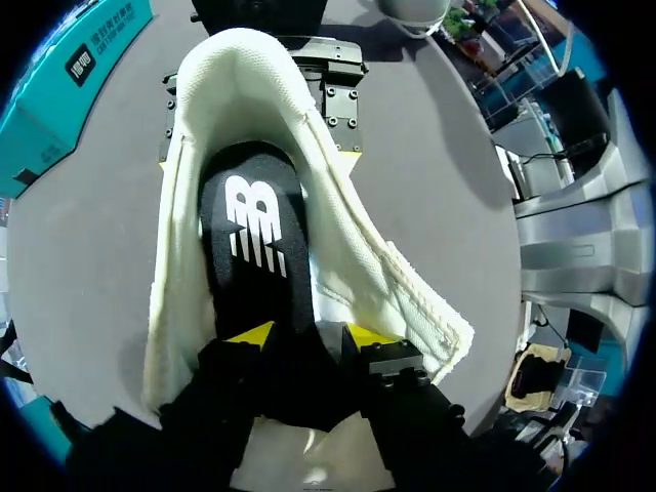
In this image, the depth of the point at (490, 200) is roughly 221 mm.
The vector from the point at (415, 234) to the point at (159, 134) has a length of 263 mm.
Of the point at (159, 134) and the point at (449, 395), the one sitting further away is the point at (449, 395).
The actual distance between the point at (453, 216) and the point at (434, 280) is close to 74 mm.
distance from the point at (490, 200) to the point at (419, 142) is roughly 131 mm
